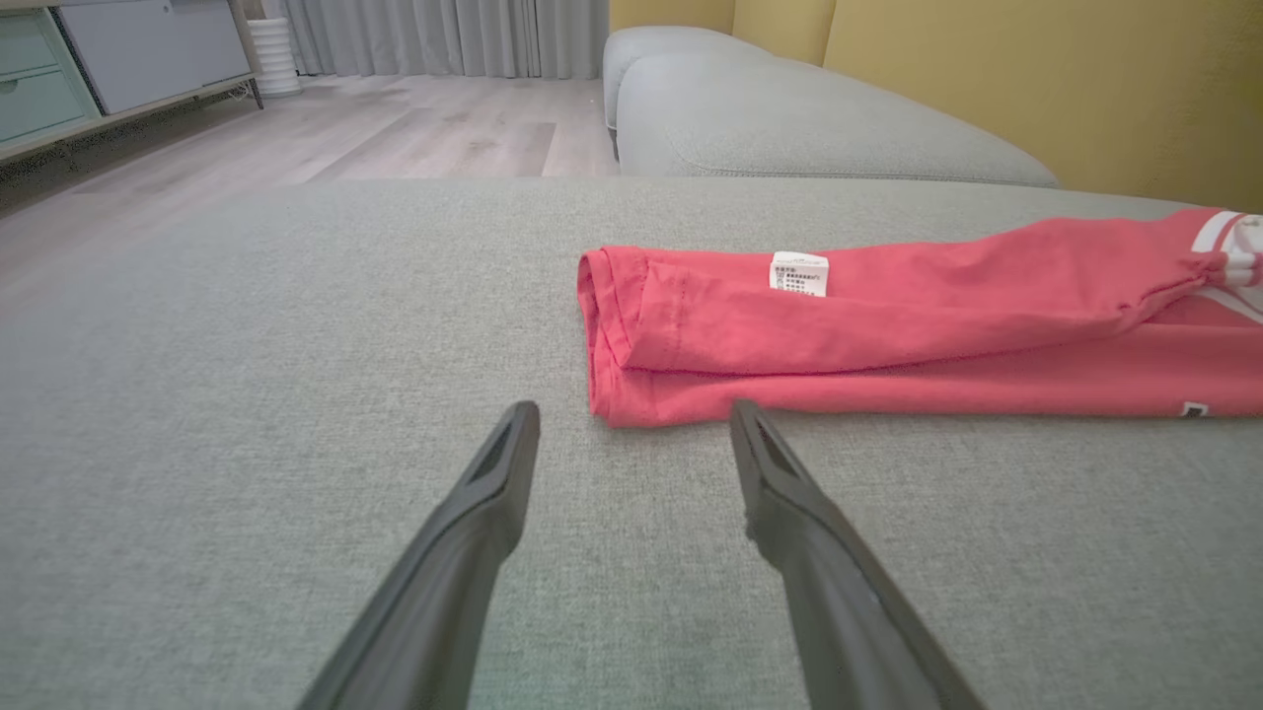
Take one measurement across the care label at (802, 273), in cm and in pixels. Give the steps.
Physical size ≈ 2.6 cm
Opposite edges: (771, 268), (827, 277)
Size in pixels = √((827 − 771)² + (277 − 268)²) = 57 px
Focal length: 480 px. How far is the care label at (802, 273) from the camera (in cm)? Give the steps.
Distance from the camera = focal length × physical size / size in pixels = 480 × 2.6 / 57 = 21.9 cm
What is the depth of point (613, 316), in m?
0.183
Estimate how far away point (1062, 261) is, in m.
0.231
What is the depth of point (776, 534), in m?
0.084
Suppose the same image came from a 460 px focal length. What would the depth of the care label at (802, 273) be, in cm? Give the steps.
Distance from the camera = focal length × physical size / size in pixels = 460 × 2.6 / 57 = 21.0 cm
